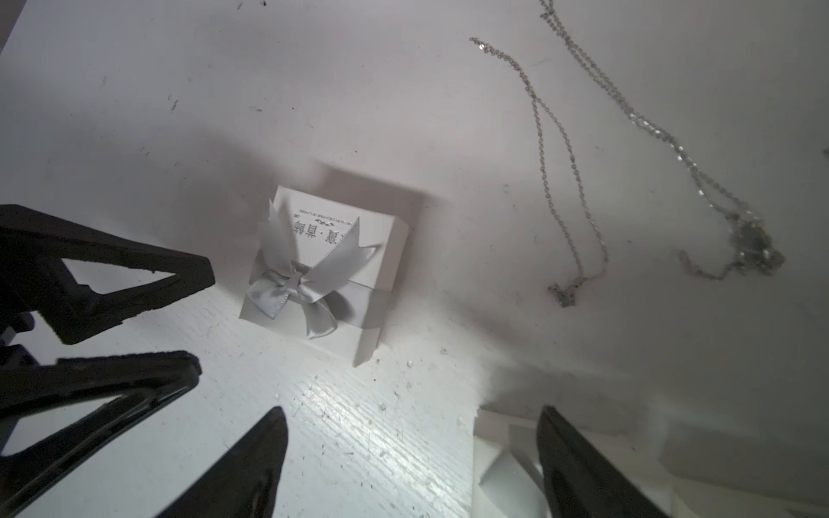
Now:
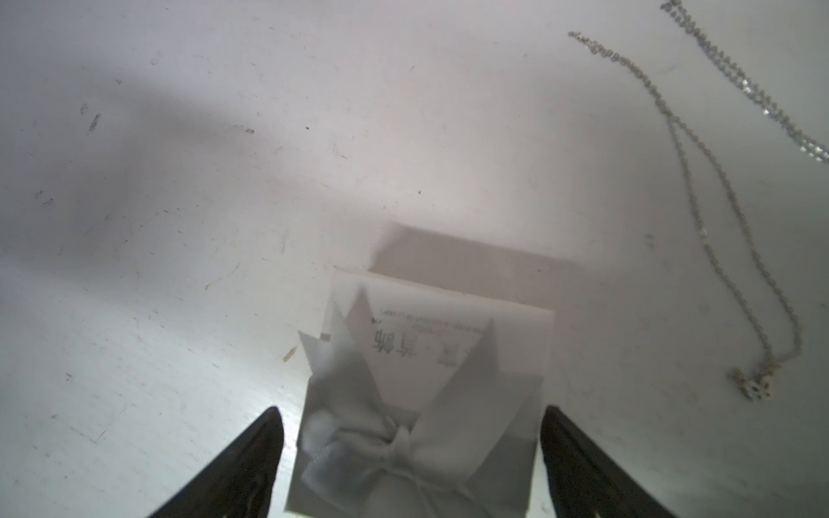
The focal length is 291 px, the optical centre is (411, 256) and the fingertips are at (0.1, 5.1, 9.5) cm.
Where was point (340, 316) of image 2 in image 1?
[275, 210]
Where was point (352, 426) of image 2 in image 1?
[272, 269]
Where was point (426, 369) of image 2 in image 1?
[320, 245]
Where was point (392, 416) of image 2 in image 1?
[295, 266]
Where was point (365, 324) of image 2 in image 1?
[290, 217]
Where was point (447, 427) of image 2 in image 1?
[322, 274]
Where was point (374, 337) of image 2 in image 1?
[294, 225]
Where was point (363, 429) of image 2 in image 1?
[278, 270]
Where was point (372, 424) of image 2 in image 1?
[283, 268]
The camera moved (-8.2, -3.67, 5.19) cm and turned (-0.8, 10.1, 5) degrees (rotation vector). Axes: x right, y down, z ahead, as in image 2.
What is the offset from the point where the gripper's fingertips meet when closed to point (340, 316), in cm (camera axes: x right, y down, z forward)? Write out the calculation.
Same point in image 1: (275, 210)
Lens distortion: small
Corrected for the turn = (275, 210) rotated by (0.8, -10.1, -5) degrees = (201, 216)
Parallax in x = 201 - 340 = -139 px
Pixels from centre = 201 - 411 = -210 px
Depth = (focal length * move right - pixels from centre * move ahead) / parallax = (291 * (-8.2) - (-210) * 5.19) / (-139) = (-2386.2 - (-1089.9)) / (-139) = -1296.3 / (-139) = 9.3 cm
Right of the camera = (x - centre x) * depth / focal length = (340 - 411) * 9.3 / 291 = -2.3 cm
Down from the camera = (y - centre y) * depth / focal length = (316 - 256) * 9.3 / 291 = 1.9 cm
Offset = (right, down, depth) - fingertips = (-2.3, 1.9, 9.3) - (0.1, 5.1, 9.5) = (-2.4, -3.2, -0.2) cm
Between the fingers? no
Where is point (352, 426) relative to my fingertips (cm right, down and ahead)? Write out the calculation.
Same point in image 1: (272, 269)
Lens distortion: small
Corrected for the turn = (272, 269) rotated by (0.8, -10.1, -5) degrees = (204, 282)
Parallax in x = 204 - 352 = -148 px
Pixels from centre = 204 - 411 = -207 px
Depth = (focal length * move right - pixels from centre * move ahead) / parallax = (291 * (-8.2) - (-207) * 5.19) / (-148) = (-2386.2 - (-1074.33)) / (-148) = -1311.87 / (-148) = 8.9 cm
Right of the camera ~ -1.8 cm
Down from the camera ~ 4.9 cm
Offset = (right, down, depth) - fingertips = (-1.8, 4.9, 8.9) - (0.1, 5.1, 9.5) = (-1.9, -0.2, -0.6) cm
Between the fingers? yes
